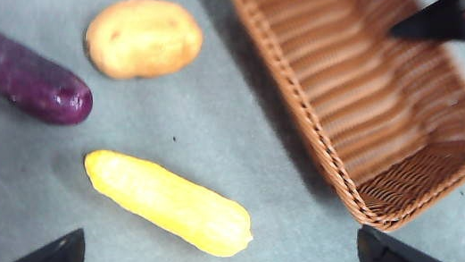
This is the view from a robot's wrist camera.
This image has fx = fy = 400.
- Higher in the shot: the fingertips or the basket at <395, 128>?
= the basket at <395, 128>
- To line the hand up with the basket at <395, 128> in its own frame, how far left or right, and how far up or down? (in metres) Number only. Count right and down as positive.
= [0.187, 0.052]
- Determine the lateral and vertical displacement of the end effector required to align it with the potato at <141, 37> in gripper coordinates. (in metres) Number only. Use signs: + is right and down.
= [-0.062, -0.050]
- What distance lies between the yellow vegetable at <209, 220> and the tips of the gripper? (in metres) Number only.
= 0.156
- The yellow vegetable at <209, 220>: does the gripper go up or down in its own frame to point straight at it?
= down
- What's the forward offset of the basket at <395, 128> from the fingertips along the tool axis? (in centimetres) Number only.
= 30.7
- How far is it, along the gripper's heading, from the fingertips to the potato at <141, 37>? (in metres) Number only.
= 0.206
